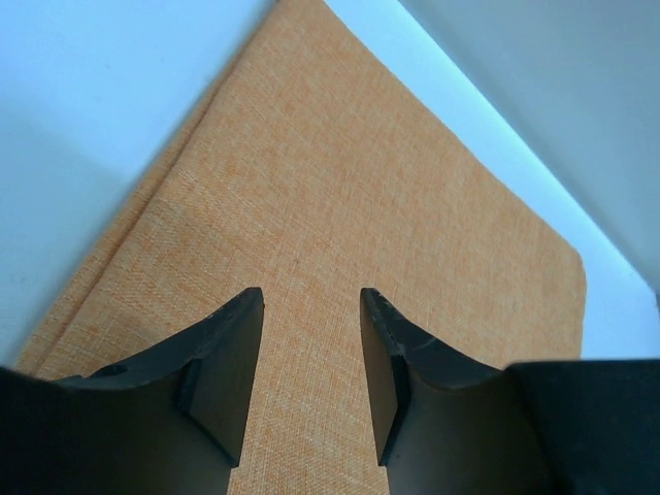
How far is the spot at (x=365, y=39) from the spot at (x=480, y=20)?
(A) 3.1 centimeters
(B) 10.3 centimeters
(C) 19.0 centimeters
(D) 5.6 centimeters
(C) 19.0 centimeters
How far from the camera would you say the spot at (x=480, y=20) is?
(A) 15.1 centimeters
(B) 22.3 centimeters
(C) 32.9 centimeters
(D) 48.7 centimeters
(D) 48.7 centimeters
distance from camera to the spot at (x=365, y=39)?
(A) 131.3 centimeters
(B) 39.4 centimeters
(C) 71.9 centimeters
(B) 39.4 centimeters
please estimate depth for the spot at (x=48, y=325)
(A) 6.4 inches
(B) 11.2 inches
(A) 6.4 inches
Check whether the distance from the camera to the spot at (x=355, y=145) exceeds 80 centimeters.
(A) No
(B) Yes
(A) No
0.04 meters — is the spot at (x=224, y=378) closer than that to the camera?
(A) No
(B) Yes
(A) No
